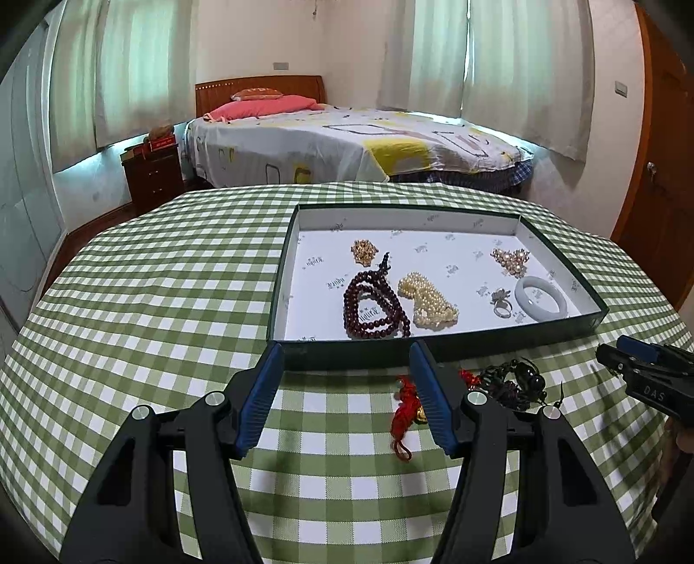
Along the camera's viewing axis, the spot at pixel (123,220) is 152.4cm out.
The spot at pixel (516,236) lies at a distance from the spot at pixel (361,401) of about 34.4cm.
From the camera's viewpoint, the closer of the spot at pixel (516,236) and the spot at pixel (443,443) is the spot at pixel (443,443).
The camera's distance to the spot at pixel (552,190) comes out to 124.9cm.
